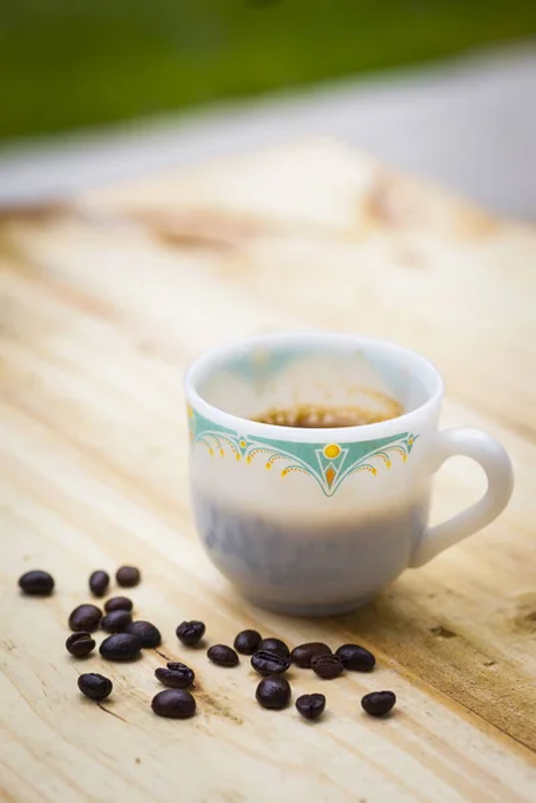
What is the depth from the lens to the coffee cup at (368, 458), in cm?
45.8
